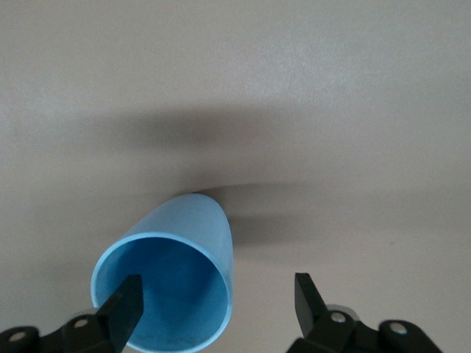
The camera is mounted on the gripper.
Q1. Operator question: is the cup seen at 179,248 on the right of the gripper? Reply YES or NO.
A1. NO

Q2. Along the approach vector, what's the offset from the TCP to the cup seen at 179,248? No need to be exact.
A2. approximately 82 mm

